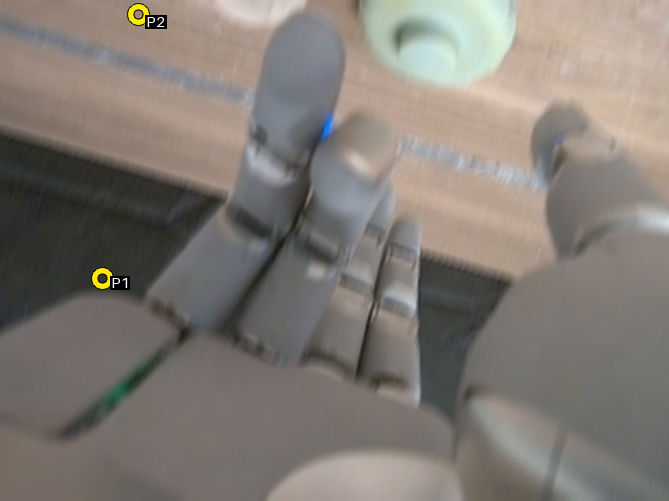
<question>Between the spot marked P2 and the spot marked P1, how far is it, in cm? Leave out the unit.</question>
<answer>34.0</answer>
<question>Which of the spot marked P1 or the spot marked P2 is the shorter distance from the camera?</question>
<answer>spot marked P2</answer>
